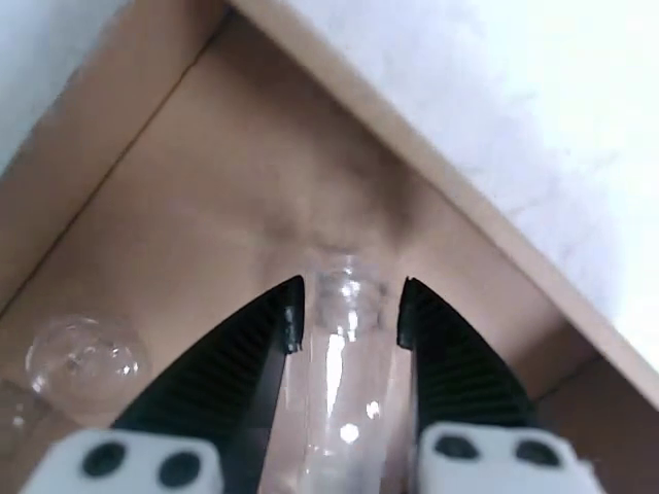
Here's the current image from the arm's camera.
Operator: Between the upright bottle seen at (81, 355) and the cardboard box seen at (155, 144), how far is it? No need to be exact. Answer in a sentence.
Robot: The 3D distance between the cardboard box and the upright bottle comes to 3 inches.
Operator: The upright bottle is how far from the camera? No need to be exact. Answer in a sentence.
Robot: The camera is separated from the upright bottle by 6 inches.
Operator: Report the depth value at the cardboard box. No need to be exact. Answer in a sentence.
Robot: The z-distance from the camera to the cardboard box is 5 inches.
